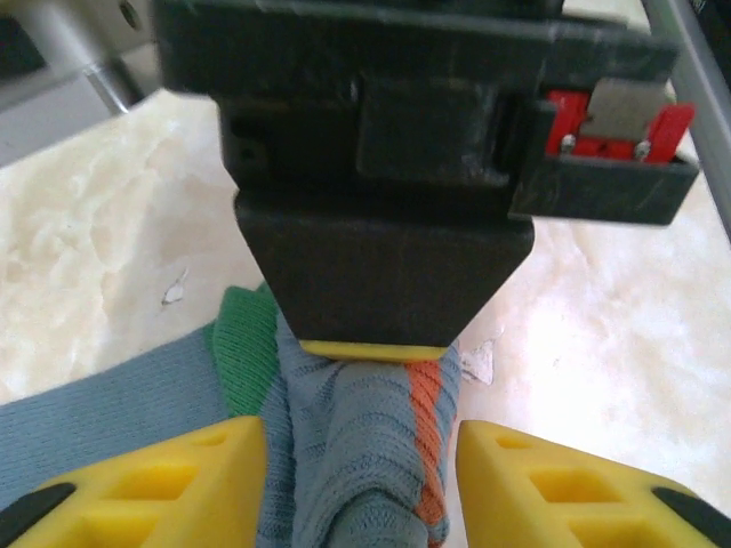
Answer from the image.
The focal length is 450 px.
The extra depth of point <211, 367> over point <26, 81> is 3.2 in.
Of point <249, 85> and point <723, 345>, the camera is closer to point <249, 85>.
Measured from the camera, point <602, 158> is 2.3 in away.
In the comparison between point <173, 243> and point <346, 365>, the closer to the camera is point <346, 365>.
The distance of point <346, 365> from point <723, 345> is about 5.5 in.
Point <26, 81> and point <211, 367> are 4.1 in apart.
